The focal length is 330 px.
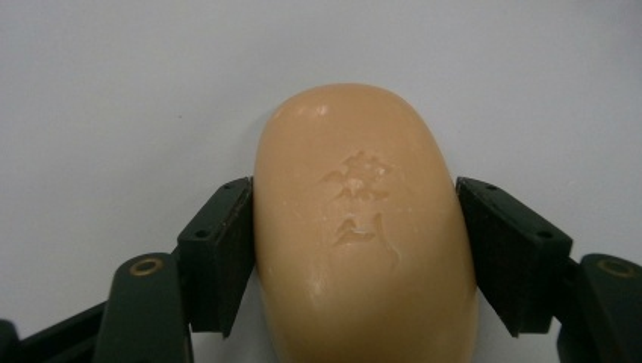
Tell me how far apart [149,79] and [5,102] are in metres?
0.06

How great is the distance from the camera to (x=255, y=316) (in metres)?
0.09

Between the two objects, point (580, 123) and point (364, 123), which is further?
point (580, 123)

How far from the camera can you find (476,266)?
0.273 feet

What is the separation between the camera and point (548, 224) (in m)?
0.07

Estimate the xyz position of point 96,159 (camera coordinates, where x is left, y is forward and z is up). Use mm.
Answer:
(81, 117, 8)

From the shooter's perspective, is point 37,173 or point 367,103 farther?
point 37,173

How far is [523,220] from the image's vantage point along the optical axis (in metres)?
0.07

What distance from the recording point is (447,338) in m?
0.07

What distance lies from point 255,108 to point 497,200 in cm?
8.8

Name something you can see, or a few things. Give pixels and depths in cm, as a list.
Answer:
- pale table cover [114, 91]: 12.8 cm

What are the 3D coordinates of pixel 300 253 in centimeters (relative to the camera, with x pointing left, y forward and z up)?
(0.5, 7.3, -1.6)

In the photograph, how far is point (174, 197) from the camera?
111 millimetres

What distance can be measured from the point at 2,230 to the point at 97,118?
0.05m

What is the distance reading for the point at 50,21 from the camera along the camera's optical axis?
5.55 inches

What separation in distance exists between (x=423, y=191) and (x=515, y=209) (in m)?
0.02

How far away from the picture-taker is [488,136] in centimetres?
11.9

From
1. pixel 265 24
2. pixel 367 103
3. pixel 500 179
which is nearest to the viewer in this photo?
pixel 367 103
